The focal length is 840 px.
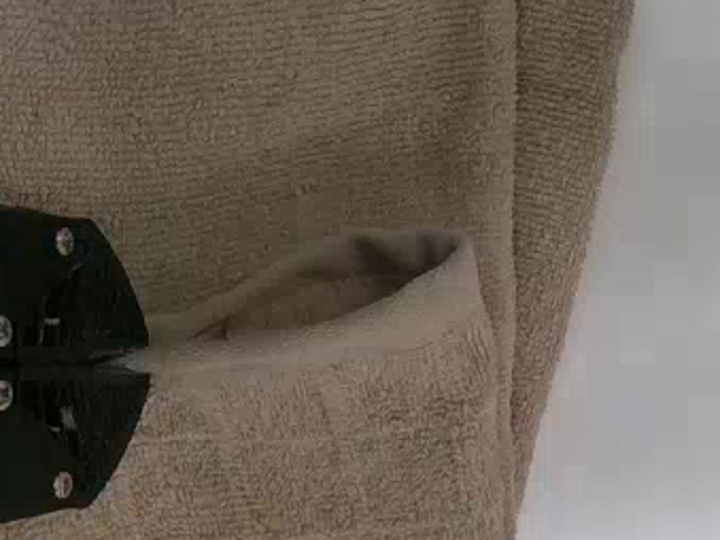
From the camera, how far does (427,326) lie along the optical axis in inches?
8.87

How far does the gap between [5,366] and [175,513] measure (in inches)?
4.06

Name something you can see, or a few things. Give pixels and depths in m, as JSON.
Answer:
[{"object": "towel", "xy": [289, 515], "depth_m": 0.239}]

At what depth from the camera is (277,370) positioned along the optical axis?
221mm

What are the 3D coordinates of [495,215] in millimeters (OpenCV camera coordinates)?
(40, -15, 244)

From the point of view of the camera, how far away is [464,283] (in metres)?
0.227

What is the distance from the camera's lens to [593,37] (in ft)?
0.813

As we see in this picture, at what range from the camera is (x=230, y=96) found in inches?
9.26

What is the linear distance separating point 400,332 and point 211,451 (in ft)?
0.202

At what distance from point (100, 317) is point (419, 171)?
0.111 meters

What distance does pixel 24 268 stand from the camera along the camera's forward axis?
0.149 meters

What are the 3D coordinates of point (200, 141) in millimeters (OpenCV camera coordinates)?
(-43, -34, 236)

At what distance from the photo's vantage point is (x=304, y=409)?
22.7cm

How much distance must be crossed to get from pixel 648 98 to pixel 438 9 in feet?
0.258

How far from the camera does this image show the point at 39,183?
0.229 meters
